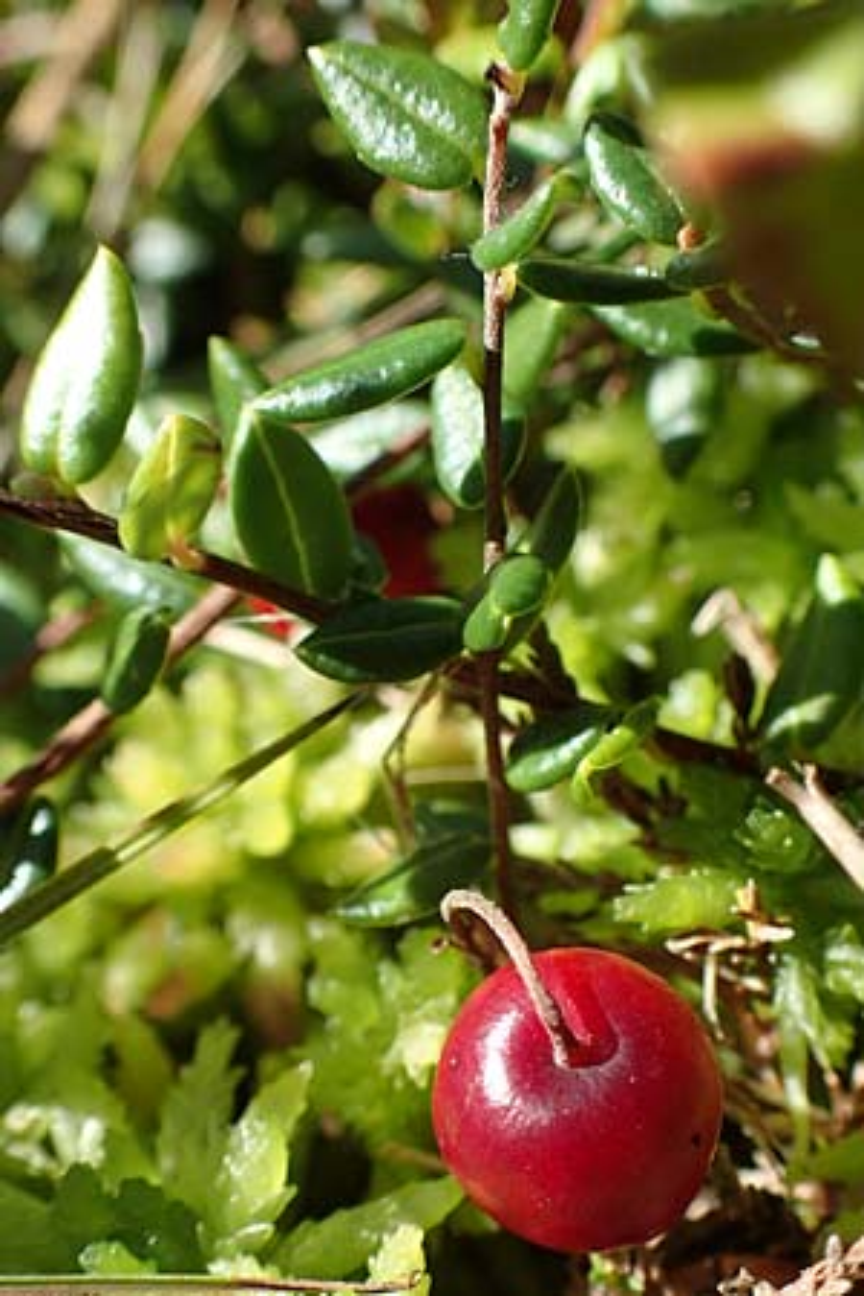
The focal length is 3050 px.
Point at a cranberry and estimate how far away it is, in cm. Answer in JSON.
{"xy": [580, 1104], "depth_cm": 10.4}
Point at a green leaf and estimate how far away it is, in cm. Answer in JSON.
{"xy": [84, 378], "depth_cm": 11.8}
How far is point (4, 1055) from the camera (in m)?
0.133
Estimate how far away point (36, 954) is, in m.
0.144
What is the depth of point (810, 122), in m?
0.074
